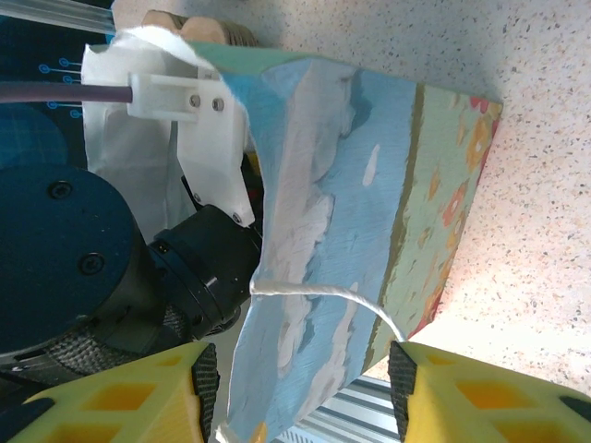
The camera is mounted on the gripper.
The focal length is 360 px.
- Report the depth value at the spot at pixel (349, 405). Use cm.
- 46 centimeters
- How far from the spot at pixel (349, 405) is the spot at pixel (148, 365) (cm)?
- 44 centimeters
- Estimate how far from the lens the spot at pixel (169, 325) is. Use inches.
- 6 inches
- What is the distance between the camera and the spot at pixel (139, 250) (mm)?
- 110 millimeters
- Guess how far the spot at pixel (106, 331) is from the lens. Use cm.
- 10 centimeters
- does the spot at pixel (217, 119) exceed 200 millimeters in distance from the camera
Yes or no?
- No
